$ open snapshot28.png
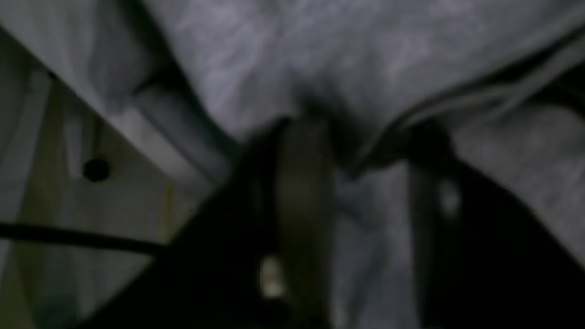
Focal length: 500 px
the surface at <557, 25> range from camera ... 9.4 centimeters
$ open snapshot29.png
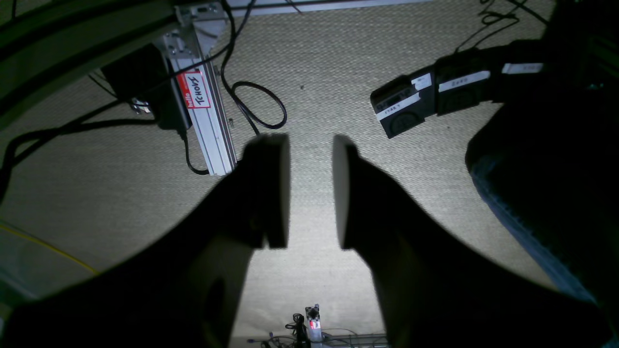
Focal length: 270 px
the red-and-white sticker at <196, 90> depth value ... 57.0 centimeters
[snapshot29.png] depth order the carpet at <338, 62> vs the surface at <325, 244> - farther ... The surface at <325, 244>
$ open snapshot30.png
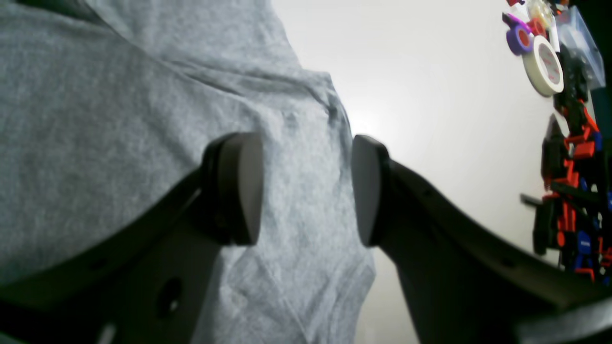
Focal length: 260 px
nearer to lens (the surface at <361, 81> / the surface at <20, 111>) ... The surface at <20, 111>
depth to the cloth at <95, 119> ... 17.6 centimeters
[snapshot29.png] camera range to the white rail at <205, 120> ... 61.1 centimeters
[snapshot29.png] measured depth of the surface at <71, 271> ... 110.1 centimeters
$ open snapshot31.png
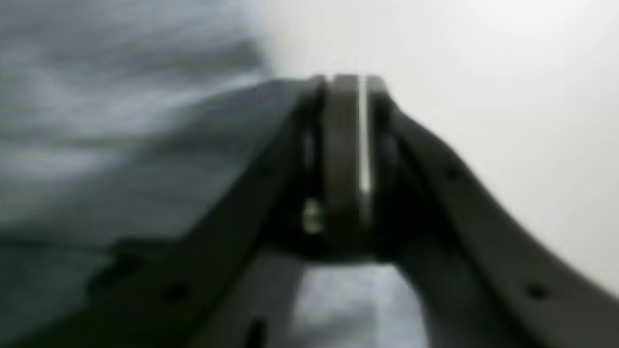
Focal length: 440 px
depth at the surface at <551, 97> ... 13.4 centimeters
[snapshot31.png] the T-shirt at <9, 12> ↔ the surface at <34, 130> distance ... 3.0 centimeters
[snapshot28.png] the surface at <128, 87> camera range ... 20.6 centimeters
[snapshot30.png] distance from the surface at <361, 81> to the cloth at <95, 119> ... 24.9 centimeters
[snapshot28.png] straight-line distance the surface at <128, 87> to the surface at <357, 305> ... 12.7 centimeters
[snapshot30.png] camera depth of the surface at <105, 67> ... 18.5 centimeters
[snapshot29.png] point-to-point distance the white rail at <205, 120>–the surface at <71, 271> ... 105.3 centimeters
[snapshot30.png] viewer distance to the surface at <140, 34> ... 19.9 centimeters
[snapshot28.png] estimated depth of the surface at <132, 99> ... 20.5 centimeters
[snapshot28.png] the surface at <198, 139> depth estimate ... 18.0 centimeters
